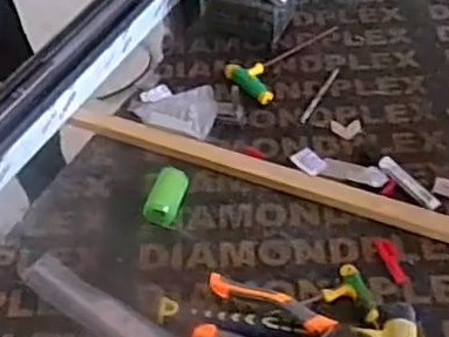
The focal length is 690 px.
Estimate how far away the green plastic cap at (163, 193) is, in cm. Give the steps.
Endpoints: (177, 168), (154, 225)
True size ≈ 7.2 cm
Apparent size = √((177 - 154)² + (225 - 168)²) = 61 px
Distance = focal length × true size / apparent size = 690 × 7.2 / 61 = 81.4 cm
